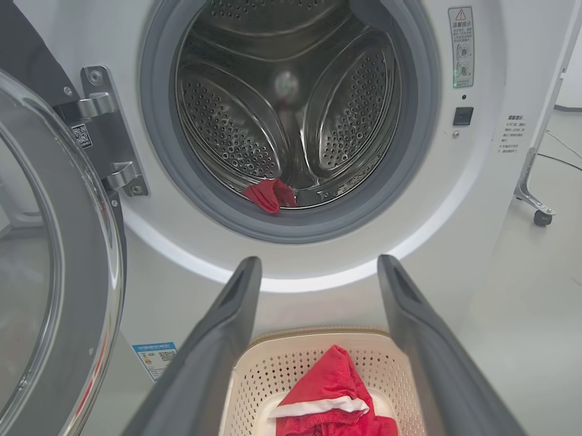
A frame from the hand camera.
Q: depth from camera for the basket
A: 490 mm
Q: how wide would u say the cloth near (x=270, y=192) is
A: 55 mm
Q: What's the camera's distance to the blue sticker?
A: 484 mm
